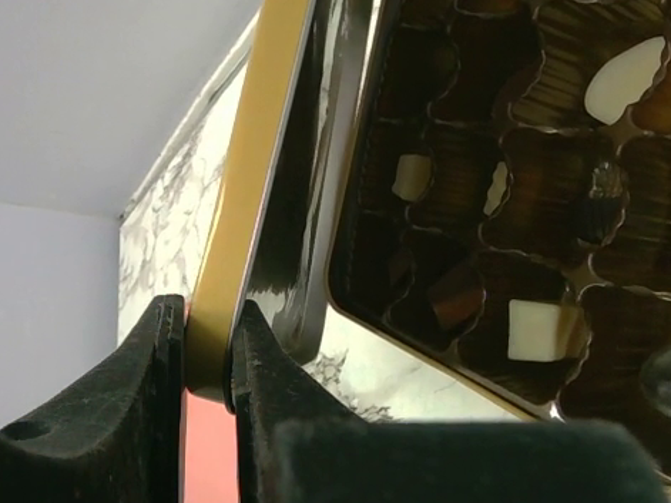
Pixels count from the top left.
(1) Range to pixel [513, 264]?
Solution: About 23.4 cm.
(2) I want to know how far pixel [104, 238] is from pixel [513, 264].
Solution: About 78.8 cm.
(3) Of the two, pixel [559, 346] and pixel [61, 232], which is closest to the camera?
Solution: Pixel [559, 346].
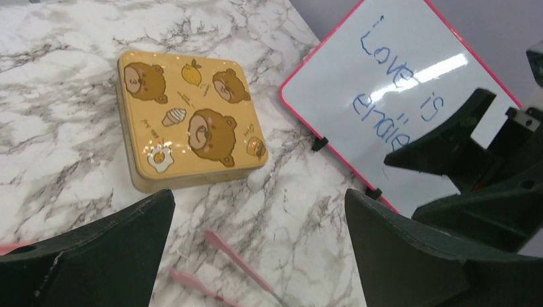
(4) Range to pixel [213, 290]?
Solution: About 37.4 cm.
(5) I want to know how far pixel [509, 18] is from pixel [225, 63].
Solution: About 53.3 cm.
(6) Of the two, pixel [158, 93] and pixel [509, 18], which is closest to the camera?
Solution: Pixel [158, 93].
